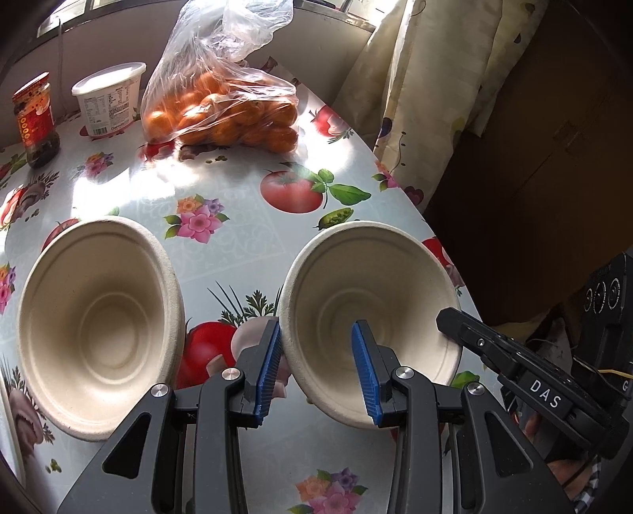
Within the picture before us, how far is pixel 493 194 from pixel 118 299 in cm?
96.9

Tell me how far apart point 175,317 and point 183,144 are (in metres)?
0.24

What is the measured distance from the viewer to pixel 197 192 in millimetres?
211

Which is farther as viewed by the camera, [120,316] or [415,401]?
[120,316]

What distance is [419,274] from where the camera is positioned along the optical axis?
0.17 metres

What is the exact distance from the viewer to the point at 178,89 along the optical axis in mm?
204

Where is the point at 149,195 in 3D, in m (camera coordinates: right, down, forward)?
(-0.162, -0.069, 0.191)

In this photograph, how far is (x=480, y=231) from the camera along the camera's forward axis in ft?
2.44

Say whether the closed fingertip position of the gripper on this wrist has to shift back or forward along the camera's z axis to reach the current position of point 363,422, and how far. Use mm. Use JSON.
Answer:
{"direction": "back", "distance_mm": 26}

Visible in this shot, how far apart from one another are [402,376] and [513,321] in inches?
39.79

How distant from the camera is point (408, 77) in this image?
0.30m

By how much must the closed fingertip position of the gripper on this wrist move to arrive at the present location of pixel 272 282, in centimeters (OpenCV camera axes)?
(-3.3, -2.1, 6.0)

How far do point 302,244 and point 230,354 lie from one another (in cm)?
11.5

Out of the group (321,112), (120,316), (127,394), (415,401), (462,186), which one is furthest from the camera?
(462,186)

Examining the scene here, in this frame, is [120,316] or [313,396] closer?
[313,396]

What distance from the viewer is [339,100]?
0.52 metres

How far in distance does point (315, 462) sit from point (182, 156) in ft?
1.05

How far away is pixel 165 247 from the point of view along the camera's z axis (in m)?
0.17

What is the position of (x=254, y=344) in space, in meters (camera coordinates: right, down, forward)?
(-0.042, 0.055, 0.162)

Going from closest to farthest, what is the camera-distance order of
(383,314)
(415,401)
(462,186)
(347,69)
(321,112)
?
1. (415,401)
2. (383,314)
3. (321,112)
4. (347,69)
5. (462,186)

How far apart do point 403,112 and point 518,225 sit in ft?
2.03

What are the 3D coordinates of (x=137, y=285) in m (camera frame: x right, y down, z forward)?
(-0.119, 0.014, 0.132)

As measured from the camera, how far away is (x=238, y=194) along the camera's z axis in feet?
0.74

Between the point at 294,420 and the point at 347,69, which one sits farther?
the point at 347,69

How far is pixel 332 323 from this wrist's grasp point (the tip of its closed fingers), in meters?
0.04

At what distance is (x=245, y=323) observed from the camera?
16.7 cm

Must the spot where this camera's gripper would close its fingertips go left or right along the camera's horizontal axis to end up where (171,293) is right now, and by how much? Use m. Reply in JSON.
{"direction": "left", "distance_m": 0.070}
